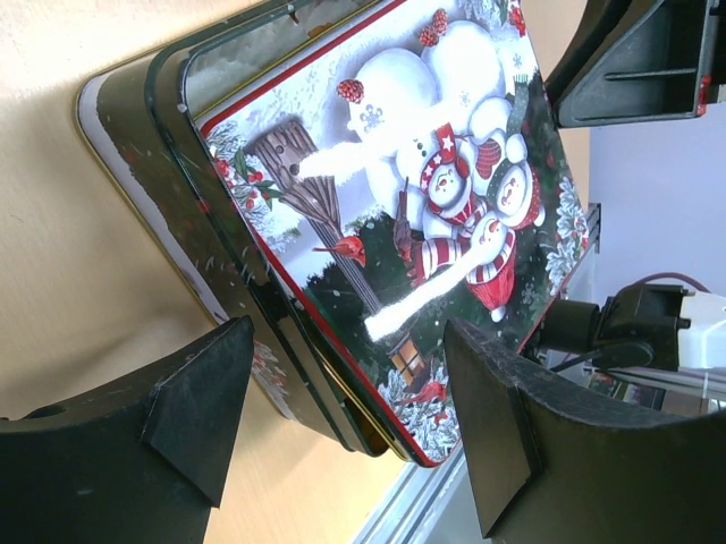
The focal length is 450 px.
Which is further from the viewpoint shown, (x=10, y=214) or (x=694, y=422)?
(x=10, y=214)

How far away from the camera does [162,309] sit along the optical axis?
161mm

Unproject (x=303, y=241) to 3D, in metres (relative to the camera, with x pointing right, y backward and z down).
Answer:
(-0.018, -0.131, -0.011)

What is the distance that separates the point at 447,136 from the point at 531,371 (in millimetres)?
106

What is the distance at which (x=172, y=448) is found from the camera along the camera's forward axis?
8.6 centimetres

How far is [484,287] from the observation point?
0.640 feet

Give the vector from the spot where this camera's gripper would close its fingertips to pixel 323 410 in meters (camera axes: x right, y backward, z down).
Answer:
(-0.010, -0.021, 0.035)

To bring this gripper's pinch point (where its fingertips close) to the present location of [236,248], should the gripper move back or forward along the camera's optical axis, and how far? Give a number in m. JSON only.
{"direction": "back", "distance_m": 0.021}

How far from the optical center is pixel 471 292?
0.189m

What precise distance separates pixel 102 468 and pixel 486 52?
19.4cm

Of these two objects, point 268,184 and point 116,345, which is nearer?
point 268,184

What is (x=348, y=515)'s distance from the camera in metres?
0.270

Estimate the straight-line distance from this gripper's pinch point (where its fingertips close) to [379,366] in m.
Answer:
0.018

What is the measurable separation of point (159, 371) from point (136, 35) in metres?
0.113

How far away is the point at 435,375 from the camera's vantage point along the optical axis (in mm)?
174

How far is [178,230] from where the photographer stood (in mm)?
141

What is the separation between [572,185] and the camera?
0.783 feet

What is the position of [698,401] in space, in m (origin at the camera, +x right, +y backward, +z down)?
(0.571, -0.754, 0.212)

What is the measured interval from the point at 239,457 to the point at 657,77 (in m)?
0.282

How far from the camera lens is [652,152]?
63.7 centimetres

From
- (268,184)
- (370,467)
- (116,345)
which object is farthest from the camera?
(370,467)

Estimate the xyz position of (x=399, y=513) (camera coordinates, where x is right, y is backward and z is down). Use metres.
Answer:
(0.024, -0.319, 0.170)

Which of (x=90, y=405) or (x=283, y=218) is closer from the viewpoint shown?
(x=90, y=405)

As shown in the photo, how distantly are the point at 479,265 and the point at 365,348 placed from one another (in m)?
0.071

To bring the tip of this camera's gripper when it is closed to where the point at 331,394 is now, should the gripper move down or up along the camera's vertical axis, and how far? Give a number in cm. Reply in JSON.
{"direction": "down", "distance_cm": 2.5}

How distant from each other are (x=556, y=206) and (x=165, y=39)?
19.1 centimetres

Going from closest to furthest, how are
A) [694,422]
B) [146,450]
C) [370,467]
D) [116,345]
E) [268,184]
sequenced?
1. [694,422]
2. [146,450]
3. [268,184]
4. [116,345]
5. [370,467]
